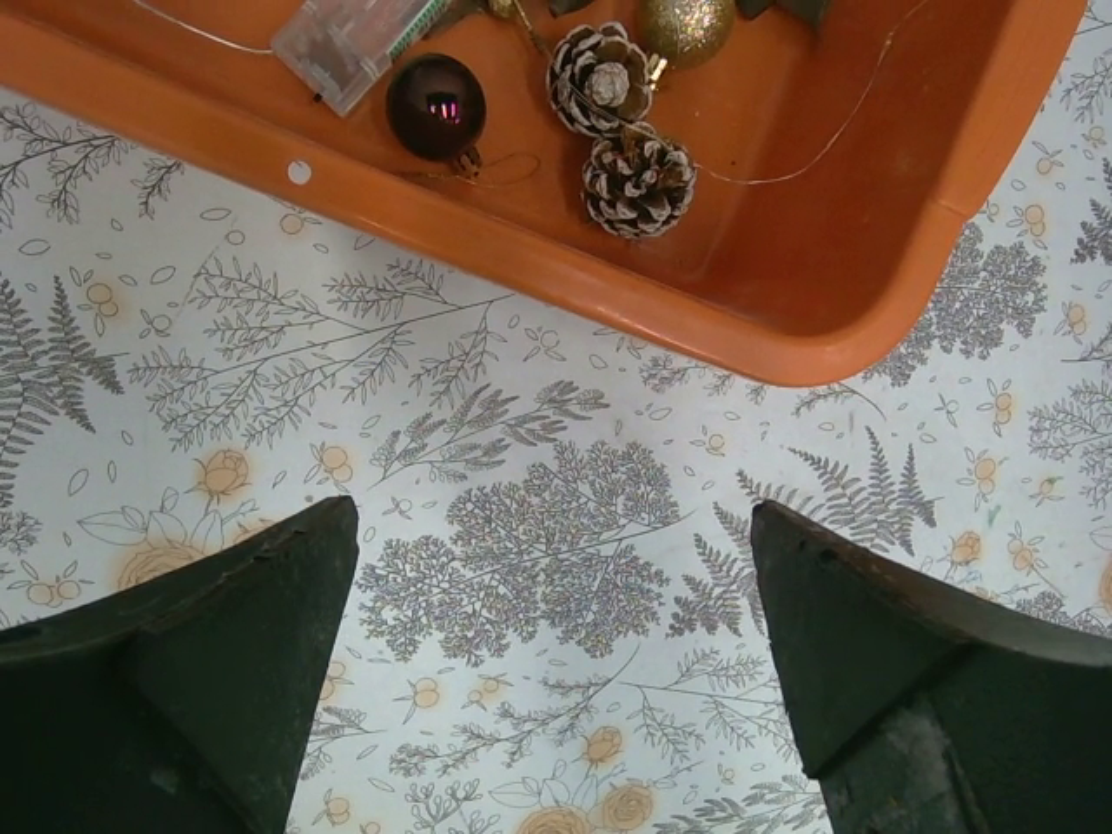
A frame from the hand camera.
[request] After a left-right flip of the image, is the dark ball at column 435, row 96 to the left or right of the frosted pine cone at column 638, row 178? Return JSON.
[reply] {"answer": "right"}
[request] Suppose a straight sweep across the picture passes the dark ball at column 435, row 96 and then the frosted pine cone. Does it end on the right or left side? Return JSON.
[reply] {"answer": "right"}
[request] If the image is read out row by row starting from the top, is the frosted pine cone reached before the gold ball at column 685, row 33? Return JSON.
[reply] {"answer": "no"}
